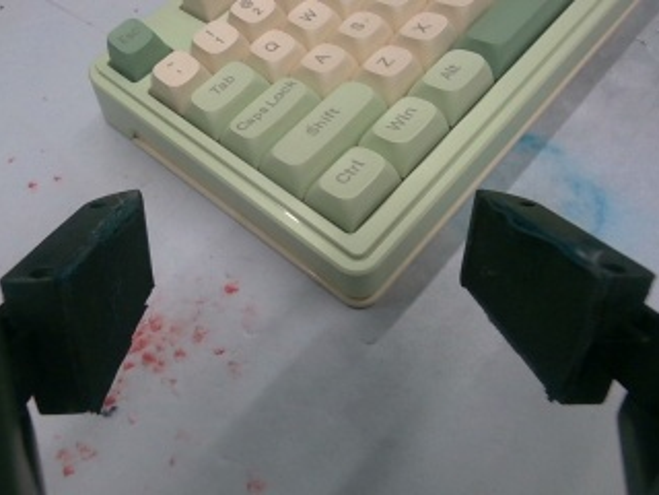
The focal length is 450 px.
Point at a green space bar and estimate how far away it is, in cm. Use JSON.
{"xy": [513, 23], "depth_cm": 14.0}
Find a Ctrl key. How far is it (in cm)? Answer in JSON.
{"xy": [359, 182], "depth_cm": 12.1}
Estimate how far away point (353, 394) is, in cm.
12.3
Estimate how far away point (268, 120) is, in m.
0.138
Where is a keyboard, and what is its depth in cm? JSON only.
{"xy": [334, 112], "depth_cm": 13.5}
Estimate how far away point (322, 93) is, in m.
0.144
